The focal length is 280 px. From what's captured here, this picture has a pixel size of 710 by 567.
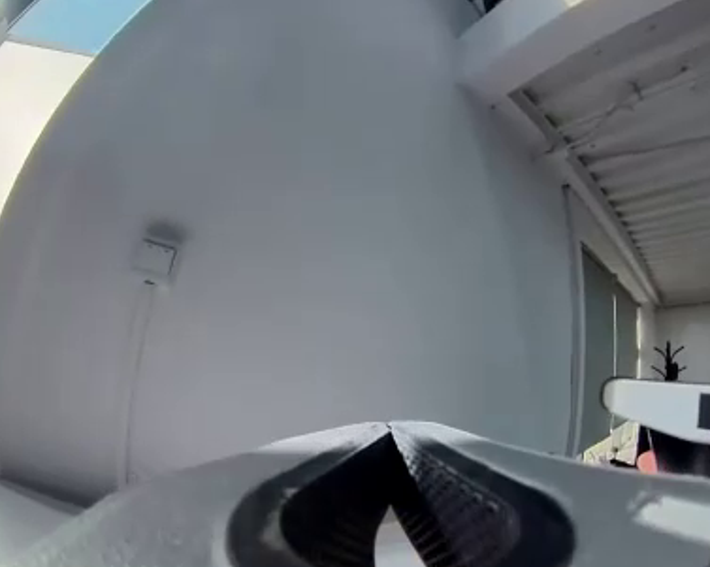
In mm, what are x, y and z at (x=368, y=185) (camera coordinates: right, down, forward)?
(34, -280, 787)

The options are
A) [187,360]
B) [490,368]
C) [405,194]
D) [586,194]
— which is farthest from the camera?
[586,194]

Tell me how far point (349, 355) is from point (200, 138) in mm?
626

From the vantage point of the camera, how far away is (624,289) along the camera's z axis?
9.169ft

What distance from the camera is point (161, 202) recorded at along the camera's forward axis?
54.0cm

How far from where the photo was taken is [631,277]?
2604 millimetres

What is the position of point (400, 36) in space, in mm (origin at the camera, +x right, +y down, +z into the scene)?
(161, -1039, 963)

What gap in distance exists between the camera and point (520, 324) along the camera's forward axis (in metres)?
1.073

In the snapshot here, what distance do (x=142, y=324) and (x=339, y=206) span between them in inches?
20.85

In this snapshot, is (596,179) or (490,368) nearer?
(490,368)

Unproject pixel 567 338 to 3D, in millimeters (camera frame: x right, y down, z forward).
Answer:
(1195, 311, 1326)

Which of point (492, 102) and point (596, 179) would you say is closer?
point (492, 102)

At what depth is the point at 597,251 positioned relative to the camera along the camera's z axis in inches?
84.21

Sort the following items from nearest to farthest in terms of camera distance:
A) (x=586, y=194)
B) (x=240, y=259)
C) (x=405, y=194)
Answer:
(x=240, y=259), (x=405, y=194), (x=586, y=194)

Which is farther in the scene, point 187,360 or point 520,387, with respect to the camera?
point 520,387

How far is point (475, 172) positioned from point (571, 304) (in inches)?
41.32

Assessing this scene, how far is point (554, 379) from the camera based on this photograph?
47.05 inches

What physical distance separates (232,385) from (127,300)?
27.1 cm

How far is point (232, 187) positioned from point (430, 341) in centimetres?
67.2

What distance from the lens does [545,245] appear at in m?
1.290

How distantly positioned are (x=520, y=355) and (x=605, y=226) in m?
1.878

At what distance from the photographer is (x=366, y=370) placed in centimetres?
70.7

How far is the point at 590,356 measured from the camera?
75.01 inches
